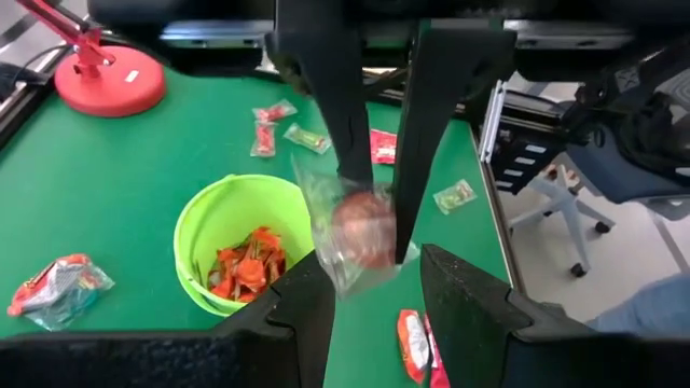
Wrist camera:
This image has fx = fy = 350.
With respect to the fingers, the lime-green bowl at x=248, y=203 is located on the left.
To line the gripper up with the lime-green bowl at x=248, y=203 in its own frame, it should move 12.5cm to the left and 8.8cm down.
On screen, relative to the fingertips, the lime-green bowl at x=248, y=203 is higher.
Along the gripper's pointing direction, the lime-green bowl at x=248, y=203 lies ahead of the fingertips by 27.7cm.
